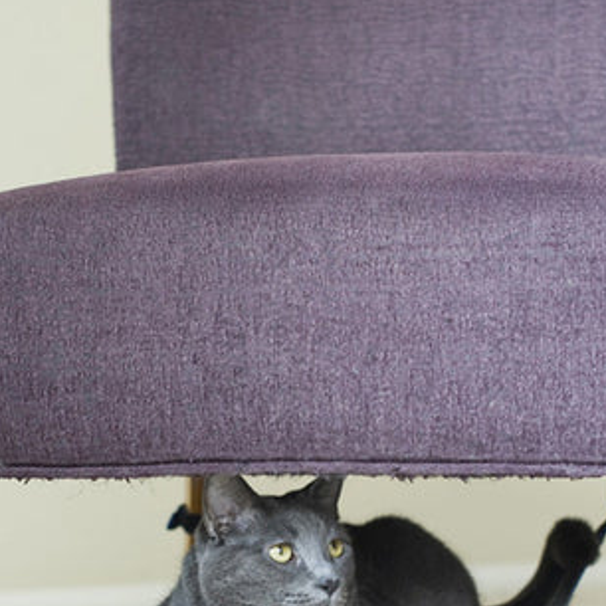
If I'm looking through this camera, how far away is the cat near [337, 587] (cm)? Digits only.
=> 116
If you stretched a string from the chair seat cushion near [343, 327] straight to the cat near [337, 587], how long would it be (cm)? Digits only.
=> 23
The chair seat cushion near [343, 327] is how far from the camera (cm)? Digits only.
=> 100
